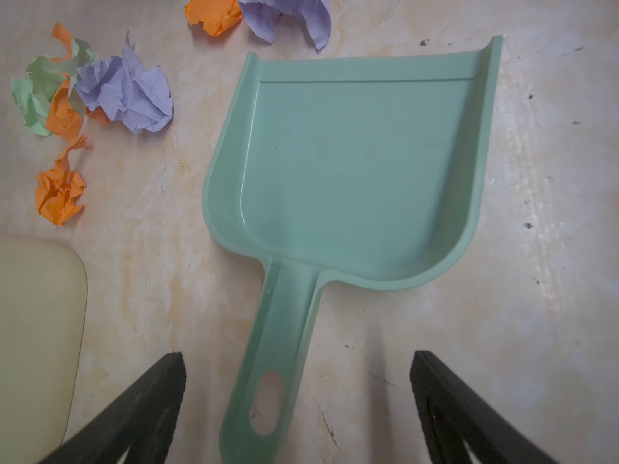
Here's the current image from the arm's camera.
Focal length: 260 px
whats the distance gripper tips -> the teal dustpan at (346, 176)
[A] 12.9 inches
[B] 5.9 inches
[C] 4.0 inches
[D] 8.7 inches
C

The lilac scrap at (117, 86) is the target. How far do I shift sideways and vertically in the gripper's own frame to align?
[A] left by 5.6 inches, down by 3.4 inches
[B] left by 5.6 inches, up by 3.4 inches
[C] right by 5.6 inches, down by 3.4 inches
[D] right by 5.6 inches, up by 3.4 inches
B

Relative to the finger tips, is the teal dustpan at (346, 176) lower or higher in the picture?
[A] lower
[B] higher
B

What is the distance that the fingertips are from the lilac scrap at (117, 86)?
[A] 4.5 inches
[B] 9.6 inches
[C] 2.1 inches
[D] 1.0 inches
B

